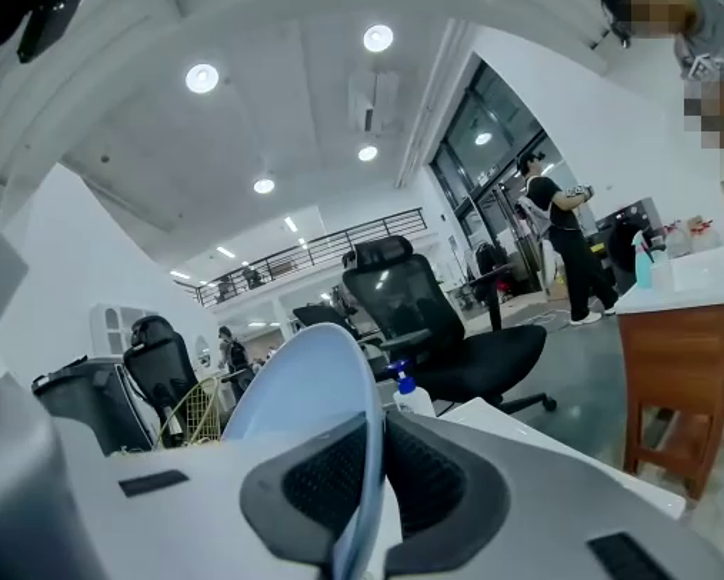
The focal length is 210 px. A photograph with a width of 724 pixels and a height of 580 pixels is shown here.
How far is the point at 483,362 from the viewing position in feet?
2.04

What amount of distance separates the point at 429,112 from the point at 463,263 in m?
3.33

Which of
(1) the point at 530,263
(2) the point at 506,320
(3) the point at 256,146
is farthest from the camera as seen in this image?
(3) the point at 256,146

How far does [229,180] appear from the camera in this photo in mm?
4286

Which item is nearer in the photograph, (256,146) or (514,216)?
(514,216)

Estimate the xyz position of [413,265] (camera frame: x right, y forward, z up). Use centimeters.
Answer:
(28.0, 116.1, 14.0)

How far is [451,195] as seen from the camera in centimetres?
470.5

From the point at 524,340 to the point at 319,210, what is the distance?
587.5cm

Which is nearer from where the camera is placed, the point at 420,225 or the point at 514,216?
the point at 514,216

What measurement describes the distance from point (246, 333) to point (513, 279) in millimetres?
6512

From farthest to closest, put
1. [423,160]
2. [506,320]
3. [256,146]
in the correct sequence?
[423,160]
[256,146]
[506,320]

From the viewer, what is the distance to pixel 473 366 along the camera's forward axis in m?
0.62

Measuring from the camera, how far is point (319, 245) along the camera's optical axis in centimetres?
567.9

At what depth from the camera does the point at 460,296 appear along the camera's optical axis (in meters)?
4.54

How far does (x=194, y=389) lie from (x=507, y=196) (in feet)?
15.25

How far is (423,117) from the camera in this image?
12.023ft

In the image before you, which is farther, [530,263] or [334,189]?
[334,189]

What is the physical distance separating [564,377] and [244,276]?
6.38 meters

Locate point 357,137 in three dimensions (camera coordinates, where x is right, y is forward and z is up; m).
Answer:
(-0.160, 4.376, 3.417)

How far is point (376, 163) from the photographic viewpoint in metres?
5.24

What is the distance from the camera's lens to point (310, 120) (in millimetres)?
3691

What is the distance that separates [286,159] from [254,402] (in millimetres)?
5392

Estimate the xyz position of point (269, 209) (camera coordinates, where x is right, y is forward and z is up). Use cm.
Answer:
(-249.6, 551.2, 216.5)
